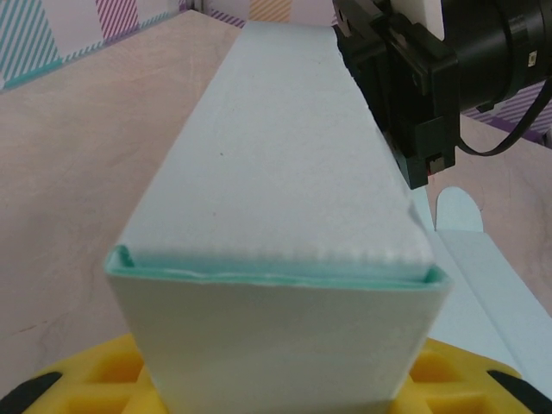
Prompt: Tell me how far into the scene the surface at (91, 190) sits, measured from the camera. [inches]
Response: ~13.4 in

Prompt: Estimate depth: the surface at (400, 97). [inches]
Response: ~5.7 in

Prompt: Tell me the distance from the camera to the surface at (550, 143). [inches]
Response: ~23.2 in

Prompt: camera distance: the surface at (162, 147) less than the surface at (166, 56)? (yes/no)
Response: Yes

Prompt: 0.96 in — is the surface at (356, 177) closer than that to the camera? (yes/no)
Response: No

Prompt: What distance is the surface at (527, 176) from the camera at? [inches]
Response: ~19.4 in

